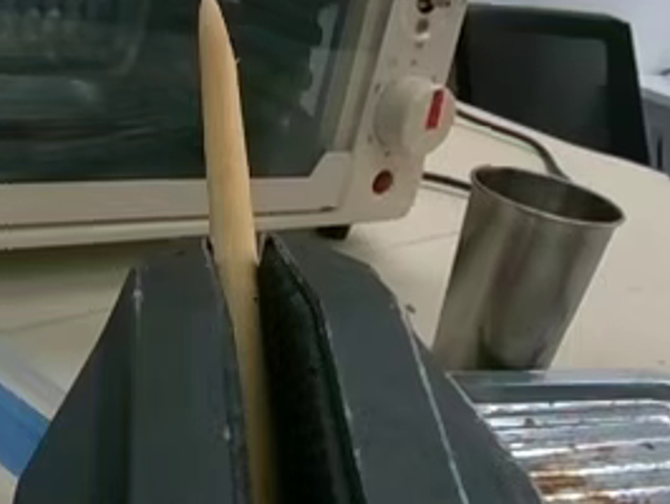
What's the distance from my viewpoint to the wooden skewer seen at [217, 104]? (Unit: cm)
13
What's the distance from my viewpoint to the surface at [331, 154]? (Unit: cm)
48
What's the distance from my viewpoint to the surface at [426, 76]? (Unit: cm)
50
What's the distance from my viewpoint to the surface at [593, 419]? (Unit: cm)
41
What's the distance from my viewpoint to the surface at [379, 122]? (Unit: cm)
49
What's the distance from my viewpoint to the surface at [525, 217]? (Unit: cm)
41
